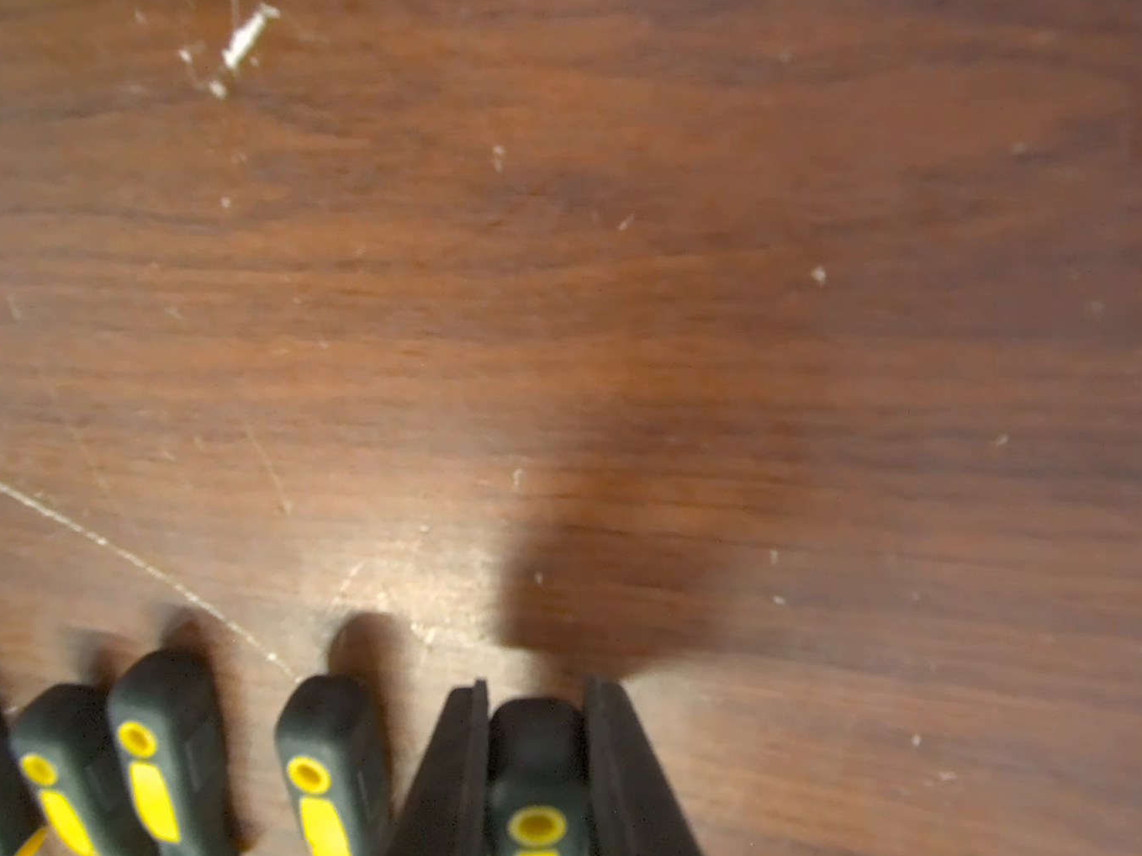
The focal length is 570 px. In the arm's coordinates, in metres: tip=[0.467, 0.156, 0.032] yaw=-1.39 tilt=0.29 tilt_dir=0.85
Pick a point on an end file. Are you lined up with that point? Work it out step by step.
End file: at (536, 811)
Going straight down, the gripper lands at: (536, 727)
Error right in the picture: about 0.002 m
Error up in the picture: about 0.004 m
Picture right, in the arm's axes = (cos(yaw), sin(yaw)) = (cos(-1.39), sin(-1.39)) = (0.180, -0.984)
Picture up, in the arm's axes = (-sin(yaw), cos(yaw)) = (0.984, 0.180)
Move = error right * picture right + error up * picture up = 0.002 * (0.180, -0.984) + 0.004 * (0.984, 0.180) = (0.004, -0.001) m
New position = tip + move = (0.467, 0.156) + (0.004, -0.001) = (0.471, 0.155) m
Length of the move = sqrt(0.004^2 + (-0.001)^2) = 0.004 m
Lined up (within 0.02 m)? 0.004 < 0.02, so yes
